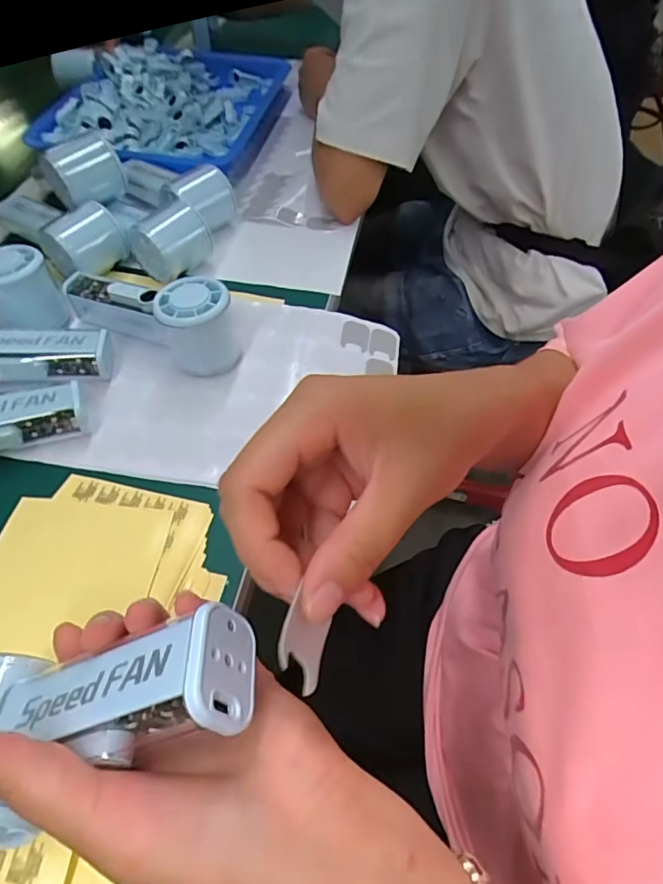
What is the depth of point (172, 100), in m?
0.67
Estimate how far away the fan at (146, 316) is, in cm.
41.8
